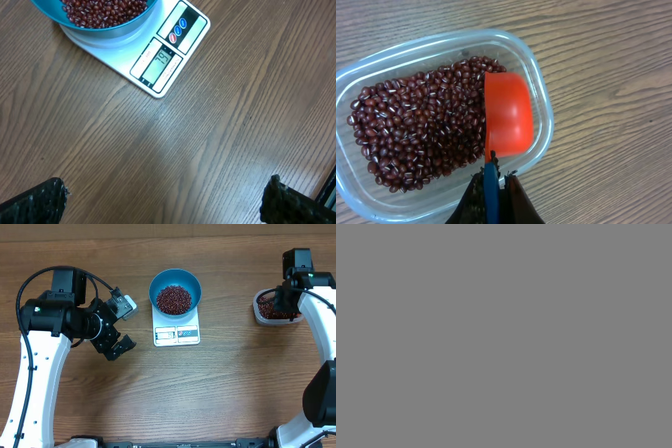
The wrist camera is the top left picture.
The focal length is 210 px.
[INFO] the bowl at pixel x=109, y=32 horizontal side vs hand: left
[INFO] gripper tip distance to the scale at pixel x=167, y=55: 255 mm
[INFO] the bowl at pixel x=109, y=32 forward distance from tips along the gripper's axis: 188 mm
